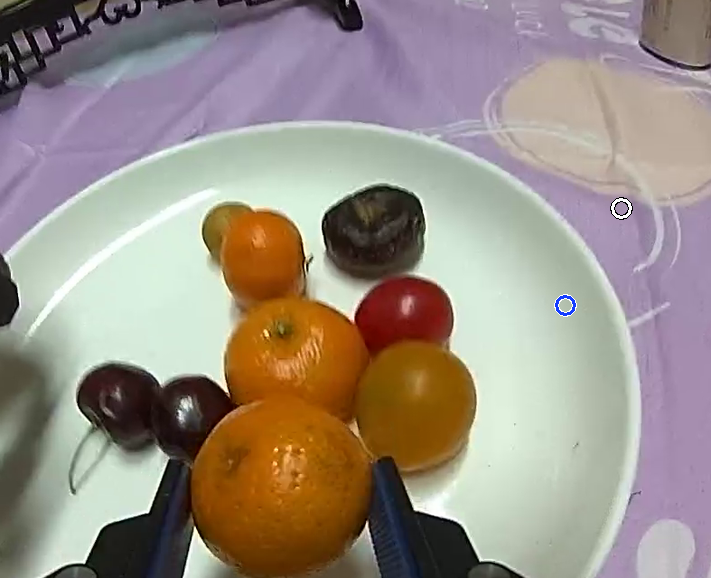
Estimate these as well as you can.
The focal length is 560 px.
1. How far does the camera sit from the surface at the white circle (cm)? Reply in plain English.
Somewhere near 24.7cm.
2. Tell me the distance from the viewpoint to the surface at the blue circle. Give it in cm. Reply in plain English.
18.2cm from the camera.
